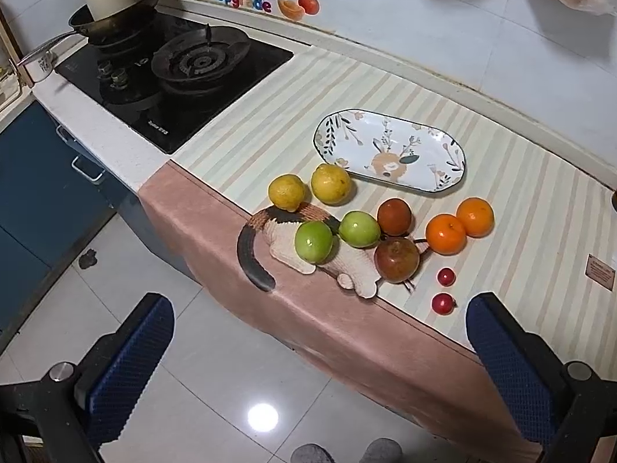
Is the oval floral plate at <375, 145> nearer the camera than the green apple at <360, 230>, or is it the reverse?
the green apple

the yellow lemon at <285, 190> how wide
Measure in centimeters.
5.7 cm

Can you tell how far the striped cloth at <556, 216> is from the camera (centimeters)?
56.6 cm

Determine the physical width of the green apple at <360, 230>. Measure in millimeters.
60 mm

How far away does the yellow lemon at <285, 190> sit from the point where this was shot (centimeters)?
55.2 cm

